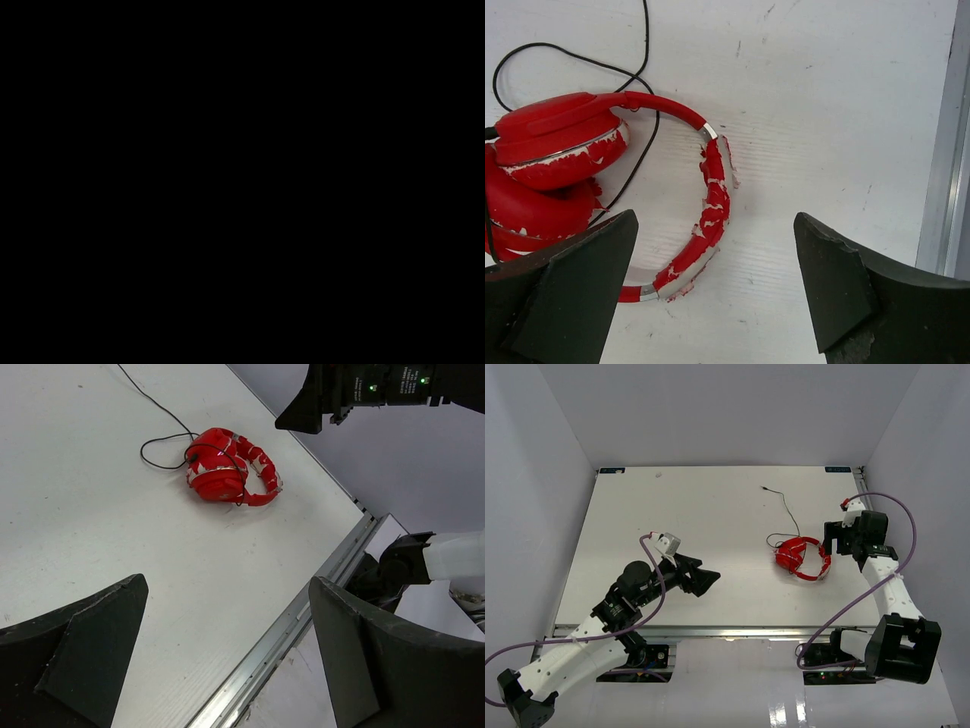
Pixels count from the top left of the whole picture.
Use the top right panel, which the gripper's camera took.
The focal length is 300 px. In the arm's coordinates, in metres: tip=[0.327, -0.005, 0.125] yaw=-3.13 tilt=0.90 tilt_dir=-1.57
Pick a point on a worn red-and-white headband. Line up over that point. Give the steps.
Worn red-and-white headband: pixel (715, 205)
Going straight down, the gripper lands at: (718, 208)
Offset right in the picture: about -0.002 m
Offset up in the picture: about 0.002 m
Picture right, in the arm's axes = (cos(yaw), sin(yaw)) = (cos(-3.13), sin(-3.13)) = (-1.000, -0.012)
Picture up, in the arm's axes = (-sin(yaw), cos(yaw)) = (0.012, -1.000)
Move = offset right * picture right + offset up * picture up = -0.002 * (-1.000, -0.012) + 0.002 * (0.012, -1.000) = (0.002, -0.002) m
New position = tip + move = (0.327, -0.005) + (0.002, -0.002) = (0.329, -0.007) m
Distance to move = sqrt(0.002^2 + (-0.002)^2) = 0.003 m
Already lined up (within 0.02 m)? 0.003 < 0.02, so yes
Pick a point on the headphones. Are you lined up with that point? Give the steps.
Headphones: pixel (562, 143)
Going straight down, the gripper lands at: (718, 208)
Offset right in the picture: about -0.100 m
Offset up in the picture: about 0.043 m
Picture right, in the arm's axes = (cos(yaw), sin(yaw)) = (cos(-3.13), sin(-3.13)) = (-1.000, -0.012)
Picture up, in the arm's axes = (-sin(yaw), cos(yaw)) = (0.012, -1.000)
Move = offset right * picture right + offset up * picture up = -0.100 * (-1.000, -0.012) + 0.043 * (0.012, -1.000) = (0.101, -0.042) m
New position = tip + move = (0.327, -0.005) + (0.101, -0.042) = (0.428, -0.047) m
Distance to move = sqrt(0.101^2 + (-0.042)^2) = 0.109 m
Lined up (within 0.02 m)? 0.109 >= 0.02, so no
